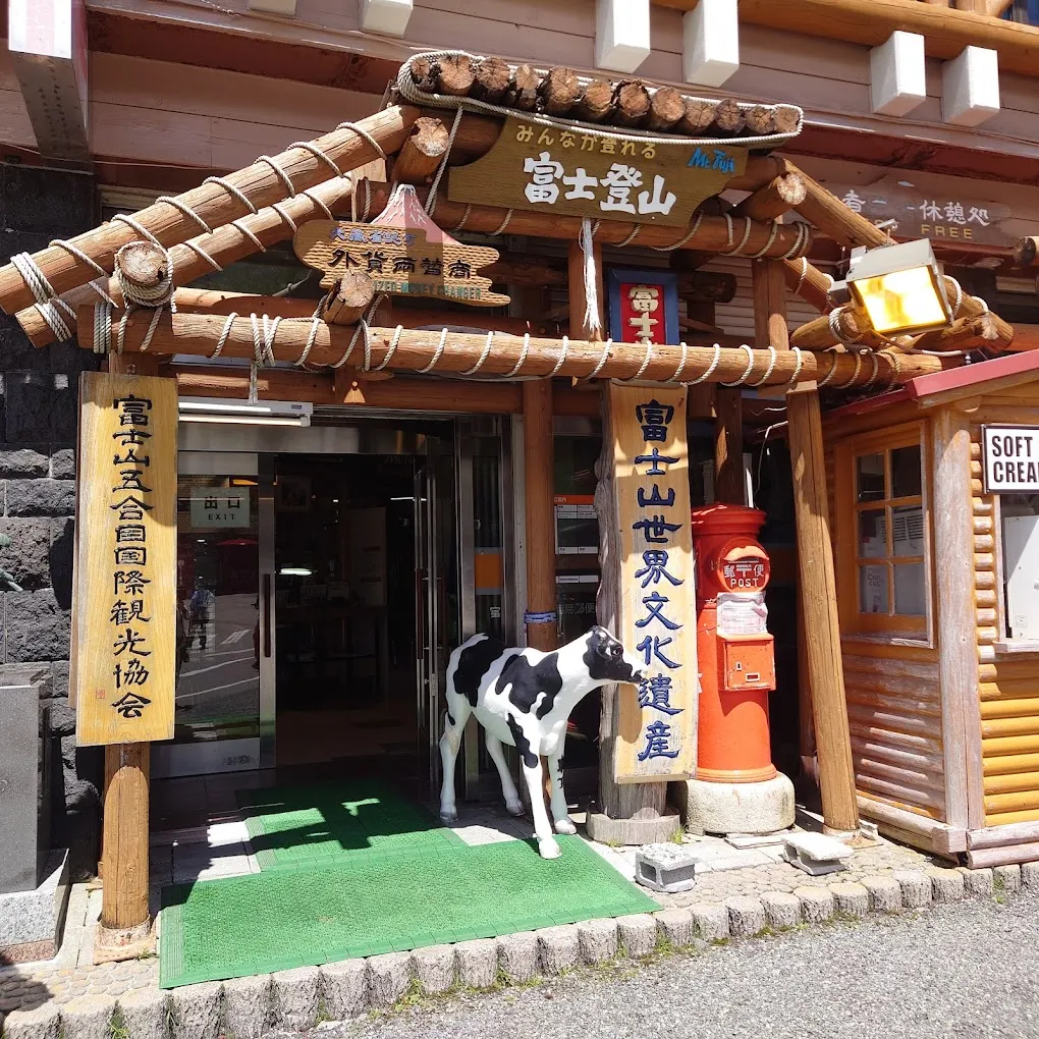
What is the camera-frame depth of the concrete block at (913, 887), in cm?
502.3
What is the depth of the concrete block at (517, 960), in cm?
420.7
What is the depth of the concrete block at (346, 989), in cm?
392.0
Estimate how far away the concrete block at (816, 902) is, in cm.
479.7
